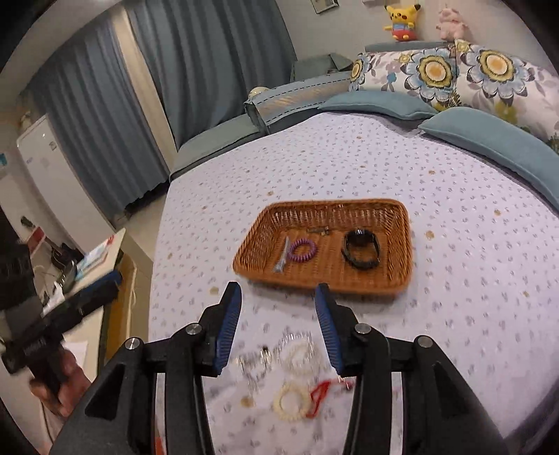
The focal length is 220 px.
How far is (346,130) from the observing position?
790 mm

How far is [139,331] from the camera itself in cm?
69.8

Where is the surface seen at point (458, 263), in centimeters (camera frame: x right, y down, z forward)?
(31.1, 5.2, 27.1)

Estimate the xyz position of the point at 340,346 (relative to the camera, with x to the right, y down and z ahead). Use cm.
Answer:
(2.5, 4.5, 7.5)

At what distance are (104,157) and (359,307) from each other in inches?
102.66

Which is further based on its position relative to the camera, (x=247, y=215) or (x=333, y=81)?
(x=333, y=81)

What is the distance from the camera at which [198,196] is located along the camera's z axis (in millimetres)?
756

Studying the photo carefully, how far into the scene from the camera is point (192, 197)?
0.769m

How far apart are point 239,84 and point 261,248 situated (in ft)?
7.325

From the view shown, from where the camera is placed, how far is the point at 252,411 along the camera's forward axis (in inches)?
8.48

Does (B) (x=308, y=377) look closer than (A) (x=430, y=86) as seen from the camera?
Yes

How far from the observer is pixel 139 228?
6.237ft

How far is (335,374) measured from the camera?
9.19 inches

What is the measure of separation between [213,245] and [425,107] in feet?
3.051

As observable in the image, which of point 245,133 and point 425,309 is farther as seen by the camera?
point 245,133

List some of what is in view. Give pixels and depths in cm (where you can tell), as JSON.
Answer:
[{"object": "cream bead bracelet", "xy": [290, 402]}, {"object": "purple coil bracelet", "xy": [303, 250]}, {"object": "pale blue hair clip", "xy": [281, 259], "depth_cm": 39.1}, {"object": "clear bead bracelet", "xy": [303, 355]}, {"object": "small metal clip", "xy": [319, 230], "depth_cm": 42.8}, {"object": "wicker basket", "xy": [254, 265]}]

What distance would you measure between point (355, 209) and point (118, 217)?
2.753 m

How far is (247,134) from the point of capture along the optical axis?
1.345 meters
